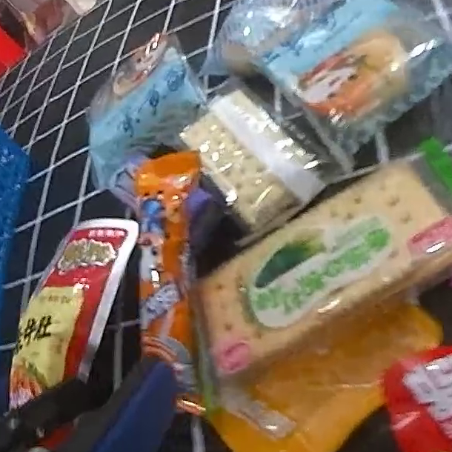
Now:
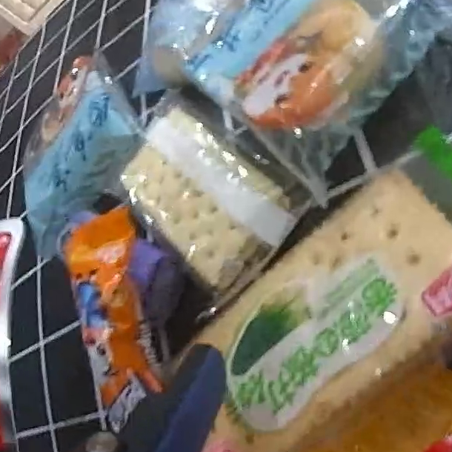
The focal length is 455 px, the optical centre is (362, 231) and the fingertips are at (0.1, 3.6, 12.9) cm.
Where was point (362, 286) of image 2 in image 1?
[366, 233]
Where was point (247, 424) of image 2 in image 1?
[260, 323]
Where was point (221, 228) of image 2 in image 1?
[264, 183]
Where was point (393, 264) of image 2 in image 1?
[391, 221]
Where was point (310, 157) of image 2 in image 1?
[343, 143]
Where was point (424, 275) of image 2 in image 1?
[412, 229]
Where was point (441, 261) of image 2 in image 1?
[426, 222]
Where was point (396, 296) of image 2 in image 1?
[389, 240]
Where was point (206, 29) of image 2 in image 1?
[273, 34]
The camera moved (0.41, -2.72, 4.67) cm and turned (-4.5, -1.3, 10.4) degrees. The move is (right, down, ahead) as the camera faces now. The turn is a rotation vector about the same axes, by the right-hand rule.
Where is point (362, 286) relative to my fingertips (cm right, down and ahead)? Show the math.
Same point in image 1: (366, 233)
Lens distortion: small
With the camera's turn undone = (366, 233) rotated by (4.5, 1.3, -10.4) degrees = (373, 196)
Shift in y = 196 − 286 = -90 px
Pixels from centre = 196 − 231 = -35 px
Depth = (focal length × move down − pixels from centre × move ahead) / shift = (455 × (-2.72) − (-35) × 4.67) / (-90) = (-1237.6 − (-163.45)) / (-90) = -1074.15 / (-90) = 11.9 cm
Right of the camera = (x − centre x) × depth / focal length = (362 − 362) × 11.9 / 455 = 0.0 cm
Down from the camera = (y − centre y) × depth / focal length = (286 − 231) × 11.9 / 455 = 1.4 cm
From the fingertips = (right, down, depth) − fingertips = (0.0, 1.4, 11.9) − (0.1, 3.6, 12.9) = (-0.1, -2.2, -1.0) cm
Between the fingers? no
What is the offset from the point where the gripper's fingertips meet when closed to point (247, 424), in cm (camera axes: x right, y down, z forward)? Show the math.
Same point in image 1: (260, 323)
Lens distortion: too large to triangulate
Estimated depth ≈ 11.6 cm
Right of the camera ≈ -3.2 cm
Down from the camera ≈ 5.4 cm
From the fingertips = (right, down, depth) − fingertips = (-3.2, 5.4, 11.6) − (0.1, 3.6, 12.9) = (-3.3, 1.8, -1.3) cm
Between the fingers? maybe
